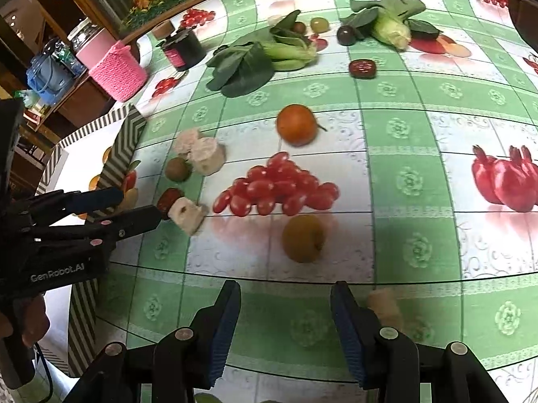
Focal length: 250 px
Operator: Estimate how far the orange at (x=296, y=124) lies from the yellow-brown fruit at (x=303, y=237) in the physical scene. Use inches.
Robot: 3.2
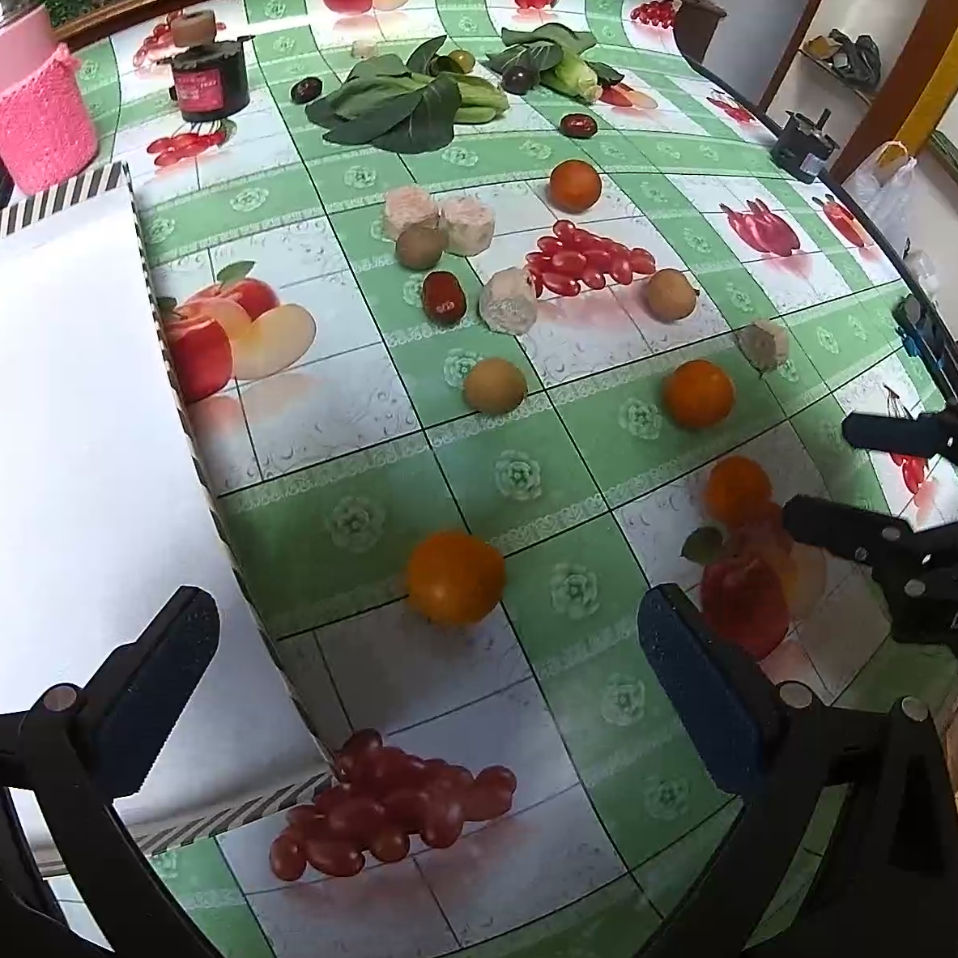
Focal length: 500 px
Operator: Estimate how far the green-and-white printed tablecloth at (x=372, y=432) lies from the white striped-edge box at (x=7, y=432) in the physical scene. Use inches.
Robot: 7.0
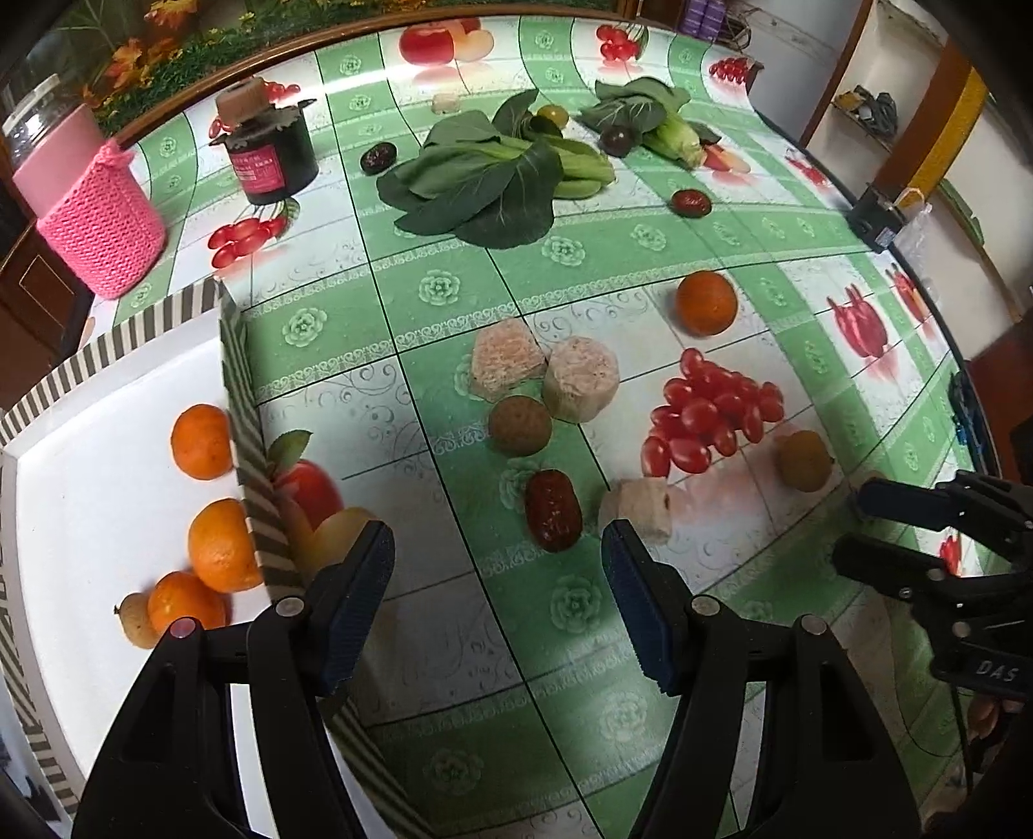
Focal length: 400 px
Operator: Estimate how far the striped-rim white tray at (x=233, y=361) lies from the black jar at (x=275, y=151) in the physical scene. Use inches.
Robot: 6.1
